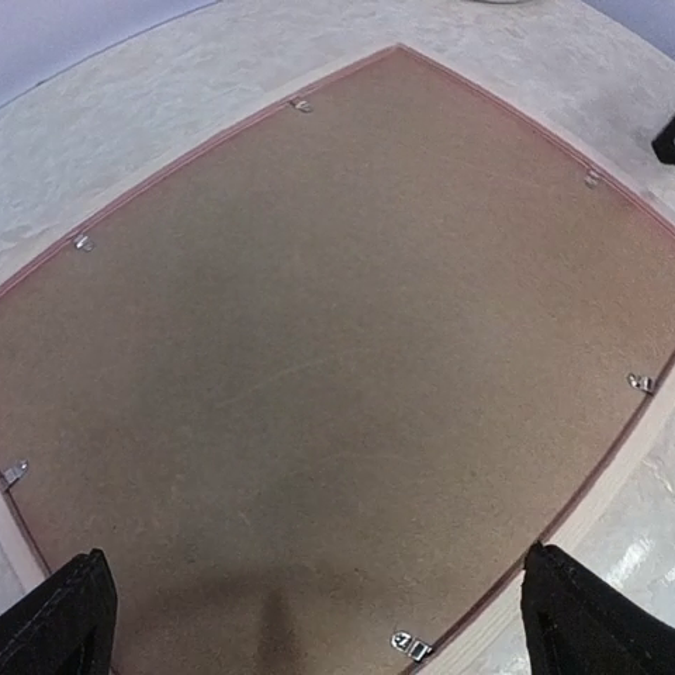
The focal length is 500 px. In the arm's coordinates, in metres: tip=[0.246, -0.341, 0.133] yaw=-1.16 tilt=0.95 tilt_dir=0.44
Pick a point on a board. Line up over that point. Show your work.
Board: pixel (336, 324)
Going straight down, the gripper lands at: (329, 583)
Gap right in the image ≈ 0.008 m
Gap up in the image ≈ 0.129 m
Image right, in the arm's axes = (cos(yaw), sin(yaw)) = (cos(-1.16), sin(-1.16)) = (0.399, -0.917)
Image up, in the arm's axes = (-sin(yaw), cos(yaw)) = (0.917, 0.399)
Move = gap right * image right + gap up * image up = 0.008 * (0.399, -0.917) + 0.129 * (0.917, 0.399) = (0.121, 0.044) m
Goal = tip + move = (0.246, -0.341) + (0.121, 0.044) = (0.367, -0.297) m
Length of the move = sqrt(0.121^2 + 0.044^2) = 0.129 m
Lined up to begin with (within 0.02 m)? 0.129 >= 0.02, so no
